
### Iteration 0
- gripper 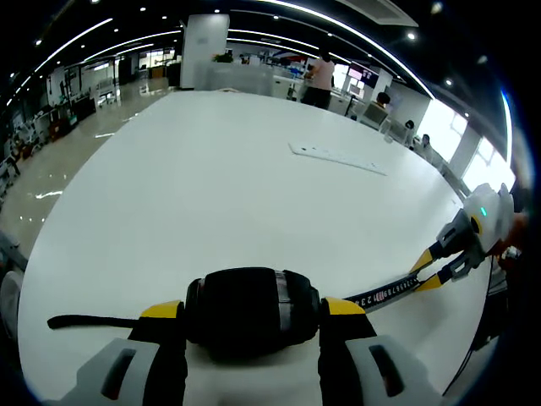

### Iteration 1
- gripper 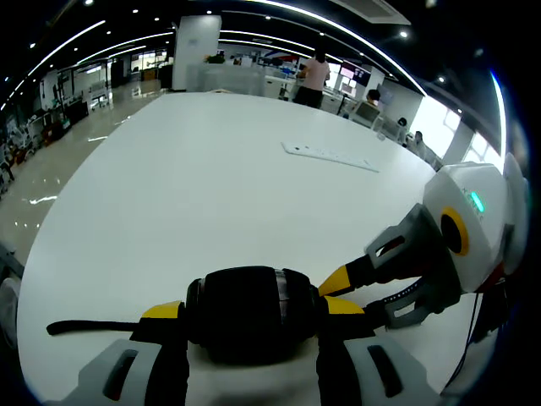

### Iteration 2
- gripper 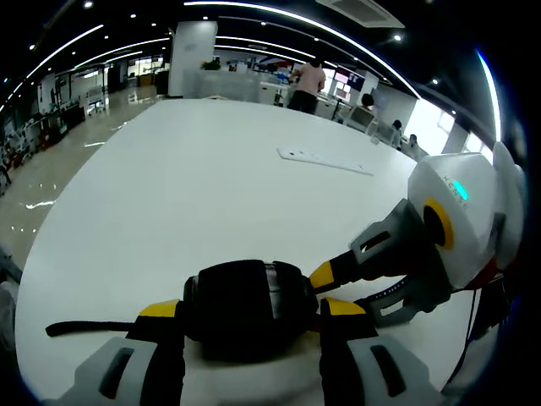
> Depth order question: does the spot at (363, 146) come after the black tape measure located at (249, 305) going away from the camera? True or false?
true
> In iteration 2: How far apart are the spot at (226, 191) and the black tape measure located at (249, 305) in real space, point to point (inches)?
8.1 in
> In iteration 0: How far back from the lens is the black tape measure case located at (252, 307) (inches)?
2.8 in
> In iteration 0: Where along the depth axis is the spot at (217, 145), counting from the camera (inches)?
12.7 in
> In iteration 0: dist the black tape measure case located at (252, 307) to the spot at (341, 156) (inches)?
16.9 in
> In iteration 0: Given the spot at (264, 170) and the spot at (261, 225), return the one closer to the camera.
the spot at (261, 225)
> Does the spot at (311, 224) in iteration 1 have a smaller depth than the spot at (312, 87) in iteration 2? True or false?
true
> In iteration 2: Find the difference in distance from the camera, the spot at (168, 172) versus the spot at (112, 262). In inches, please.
4.8 in
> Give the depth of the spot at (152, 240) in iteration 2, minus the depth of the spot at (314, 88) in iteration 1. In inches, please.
-78.8 in
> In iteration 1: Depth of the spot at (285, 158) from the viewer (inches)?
13.3 in
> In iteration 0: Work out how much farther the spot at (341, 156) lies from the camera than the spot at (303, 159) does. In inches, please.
2.1 in
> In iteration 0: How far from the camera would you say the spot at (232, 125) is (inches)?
15.8 in
